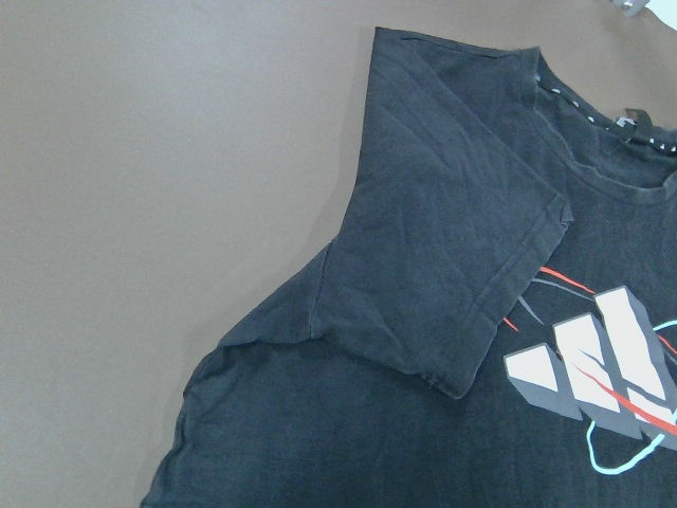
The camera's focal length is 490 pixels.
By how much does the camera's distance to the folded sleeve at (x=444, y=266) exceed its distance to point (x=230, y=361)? About 2.4 in.
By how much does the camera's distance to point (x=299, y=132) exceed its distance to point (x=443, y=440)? About 2.0 in.
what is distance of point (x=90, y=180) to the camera About 10.9 in.
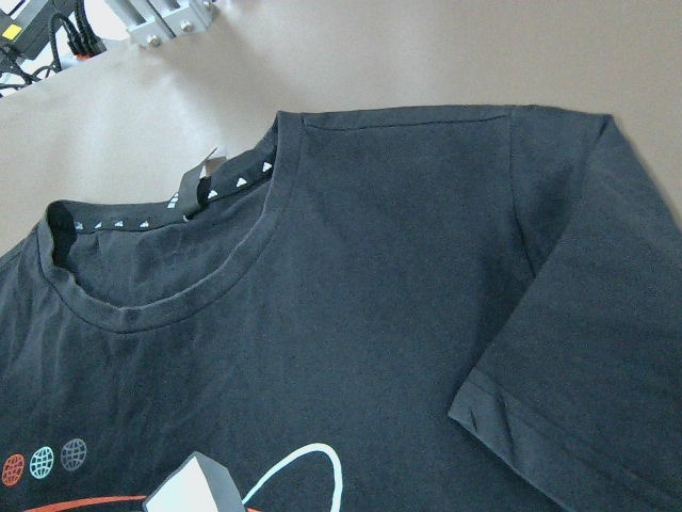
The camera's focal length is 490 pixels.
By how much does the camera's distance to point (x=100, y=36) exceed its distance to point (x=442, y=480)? About 12.9 in.
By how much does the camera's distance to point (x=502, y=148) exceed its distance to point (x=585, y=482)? About 3.1 in.
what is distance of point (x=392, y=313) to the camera About 9.9 in.
